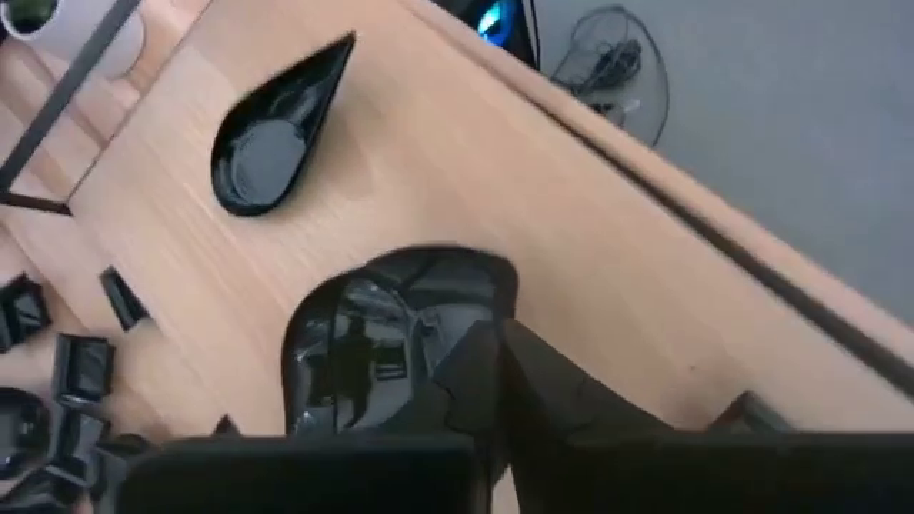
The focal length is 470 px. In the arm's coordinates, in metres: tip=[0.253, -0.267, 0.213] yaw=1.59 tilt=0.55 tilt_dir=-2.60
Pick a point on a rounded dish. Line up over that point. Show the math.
Rounded dish: pixel (386, 336)
Going straight down, the gripper lands at: (537, 328)
Offset right in the image ≈ -0.042 m
Offset up in the image ≈ -0.002 m
Image right, in the arm's axes = (cos(yaw), sin(yaw)) = (cos(1.59), sin(1.59)) = (-0.019, 1.000)
Image up, in the arm's axes = (-sin(yaw), cos(yaw)) = (-1.000, -0.019)
Move = offset right × image right + offset up × image up = -0.042 × (-0.019, 1.000) + (-0.002) × (-1.000, -0.019) = (0.003, -0.042) m
New position = tip + move = (0.253, -0.267) + (0.003, -0.042) = (0.256, -0.309) m
Length of the move = √(0.003² + (-0.042)²) = 0.042 m
Already lined up (within 0.02 m)? 0.042 ≥ 0.02, so no
